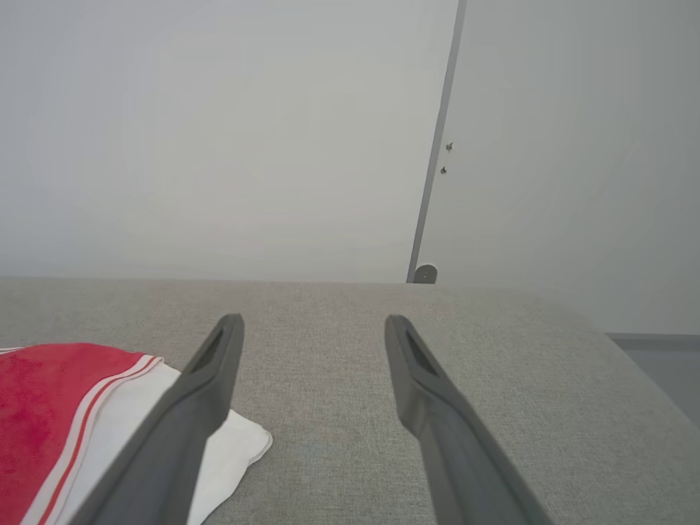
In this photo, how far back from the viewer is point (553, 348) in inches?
13.96

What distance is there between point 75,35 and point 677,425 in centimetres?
74.4

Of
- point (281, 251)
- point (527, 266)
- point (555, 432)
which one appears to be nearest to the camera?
point (555, 432)

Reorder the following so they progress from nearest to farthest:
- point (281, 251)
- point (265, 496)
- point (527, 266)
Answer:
point (265, 496), point (281, 251), point (527, 266)

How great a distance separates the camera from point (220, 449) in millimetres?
203

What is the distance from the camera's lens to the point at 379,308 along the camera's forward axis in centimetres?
38.2

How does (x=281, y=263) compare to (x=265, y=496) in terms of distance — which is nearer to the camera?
(x=265, y=496)

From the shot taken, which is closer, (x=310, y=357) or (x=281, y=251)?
(x=310, y=357)

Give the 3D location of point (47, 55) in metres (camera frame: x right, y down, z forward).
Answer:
(-0.385, -0.267, 0.426)

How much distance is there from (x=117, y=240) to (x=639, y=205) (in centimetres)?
90.0

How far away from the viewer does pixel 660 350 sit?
905 mm

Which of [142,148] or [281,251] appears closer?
[142,148]

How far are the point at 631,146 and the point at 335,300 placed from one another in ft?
1.905

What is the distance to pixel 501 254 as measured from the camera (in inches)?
28.10

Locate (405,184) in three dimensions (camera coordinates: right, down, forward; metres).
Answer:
(0.083, -0.117, 0.565)

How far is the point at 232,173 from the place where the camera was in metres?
0.527

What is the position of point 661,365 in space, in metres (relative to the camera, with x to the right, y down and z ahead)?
(0.719, 0.239, 0.864)

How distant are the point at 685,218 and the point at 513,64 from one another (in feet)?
1.481

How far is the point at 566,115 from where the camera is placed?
60.2 cm

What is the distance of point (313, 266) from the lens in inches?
24.25

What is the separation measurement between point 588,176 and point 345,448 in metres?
0.643

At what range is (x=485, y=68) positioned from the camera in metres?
0.556

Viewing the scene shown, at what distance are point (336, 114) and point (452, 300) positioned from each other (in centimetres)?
29.4
